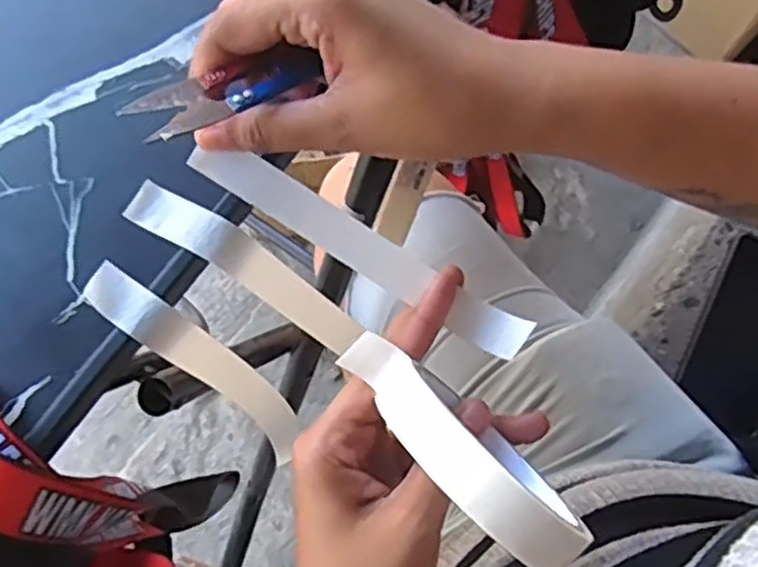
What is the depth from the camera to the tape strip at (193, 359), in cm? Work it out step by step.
Edge pixels: (95, 273), (295, 440)
Real span across the view ≈ 11.2 cm
Apparent span = √((295 − 95)² + (440 − 273)²) = 261 px
Focal length ≈ 750 px
Distance = focal length × real span ÷ apparent span = 750 × 11.2 ÷ 261 = 32.2 cm
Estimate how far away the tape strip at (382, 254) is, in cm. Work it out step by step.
Edge pixels: (197, 148), (521, 344)
Real span across the view ≈ 15.6 cm
Apparent span = √((521 − 197)² + (344 − 148)²) = 379 px
Distance = focal length × real span ÷ apparent span = 750 × 15.6 ÷ 379 = 30.9 cm
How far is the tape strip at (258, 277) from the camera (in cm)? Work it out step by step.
Edge pixels: (137, 192), (359, 335)
Real span across the view ≈ 11.6 cm
Apparent span = √((359 − 137)² + (335 − 192)²) = 264 px
Distance = focal length × real span ÷ apparent span = 750 × 11.6 ÷ 264 = 33.0 cm
